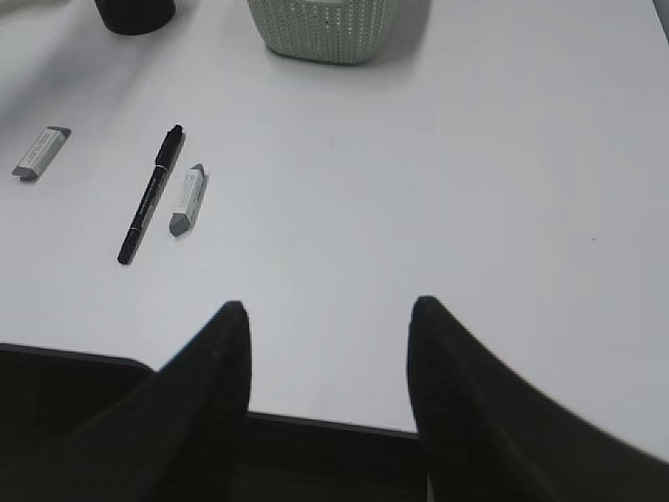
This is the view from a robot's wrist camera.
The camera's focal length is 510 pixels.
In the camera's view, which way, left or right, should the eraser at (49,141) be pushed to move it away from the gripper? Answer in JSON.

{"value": "left"}

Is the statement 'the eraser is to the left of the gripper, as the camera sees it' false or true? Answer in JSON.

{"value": "true"}

